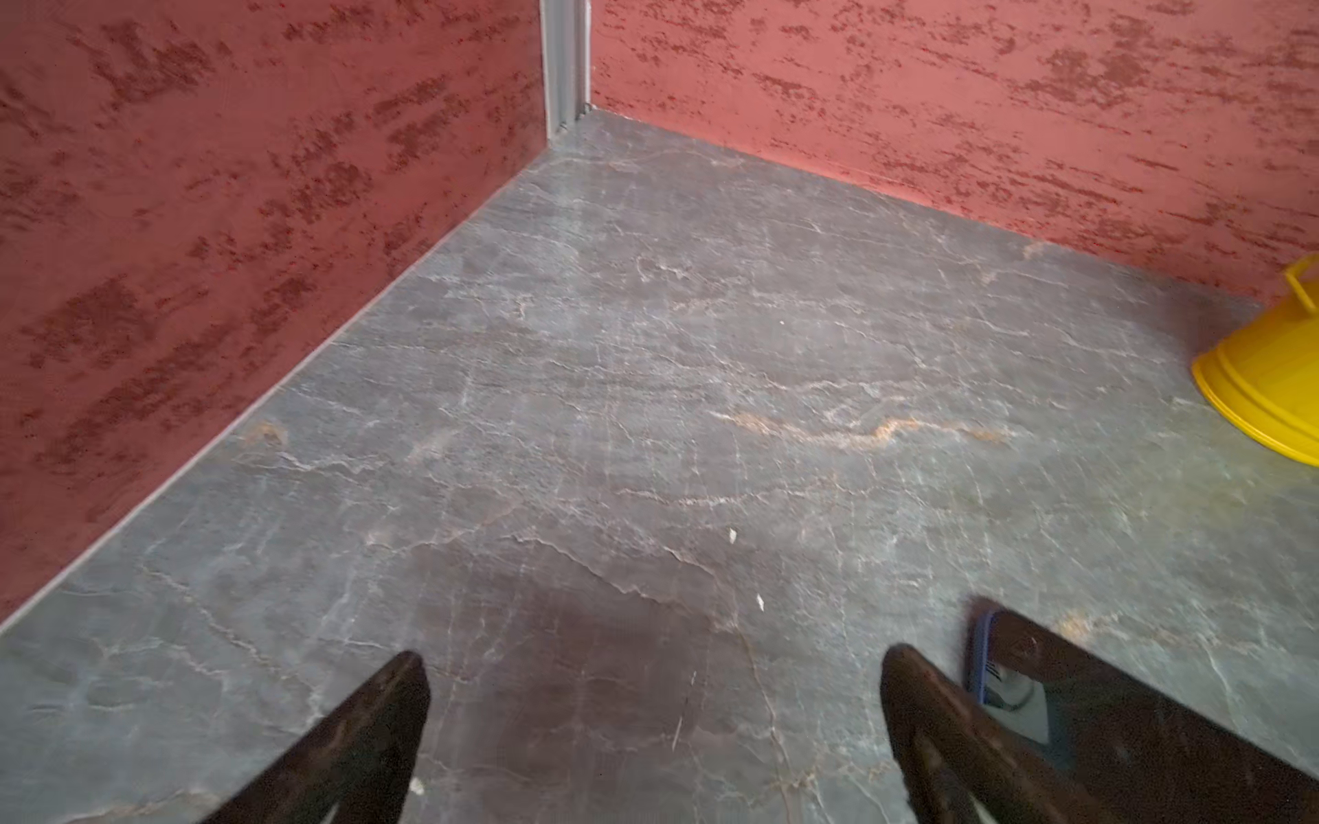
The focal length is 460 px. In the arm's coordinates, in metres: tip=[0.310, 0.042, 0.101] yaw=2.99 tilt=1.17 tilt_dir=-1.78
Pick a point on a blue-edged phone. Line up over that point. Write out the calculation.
Blue-edged phone: at (1165, 768)
Going straight down, the gripper lands at: (624, 734)
Error right in the image ~ 0.199 m
Error up in the image ~ -0.010 m
Image right, in the arm's axes = (cos(yaw), sin(yaw)) = (cos(2.99), sin(2.99)) = (-0.989, 0.151)
Image up, in the arm's axes = (-sin(yaw), cos(yaw)) = (-0.151, -0.989)
Move = error right * image right + error up * image up = 0.199 * (-0.989, 0.151) + (-0.010) * (-0.151, -0.989) = (-0.195, 0.040) m
Goal = tip + move = (0.310, 0.042) + (-0.195, 0.040) = (0.115, 0.082) m
Distance to move = sqrt((-0.195)**2 + 0.040**2) = 0.199 m
Lined up before moving (within 0.02 m)? 0.199 >= 0.02, so no
